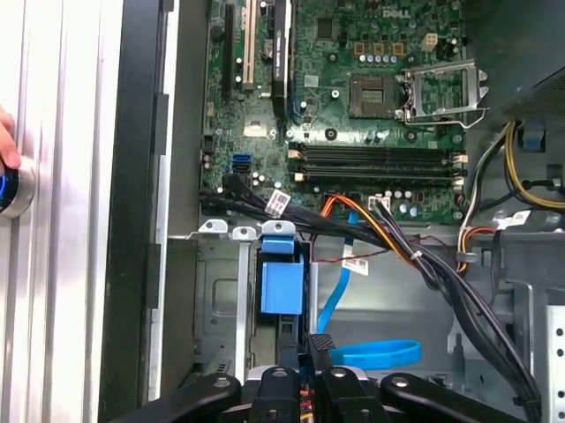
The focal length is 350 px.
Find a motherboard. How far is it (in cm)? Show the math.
Position in the image: (312, 79)
Edges: (206, 99), (462, 113)
Apparent span = √((462 − 206)² + (113 − 99)²) = 256 px
Real span ≈ 23.4 cm
Distance from the camera = focal length × real span ÷ apparent span = 350 × 23.4 ÷ 256 = 32.0 cm
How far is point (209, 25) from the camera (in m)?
0.337
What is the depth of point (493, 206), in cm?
33.0
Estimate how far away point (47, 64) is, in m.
0.359
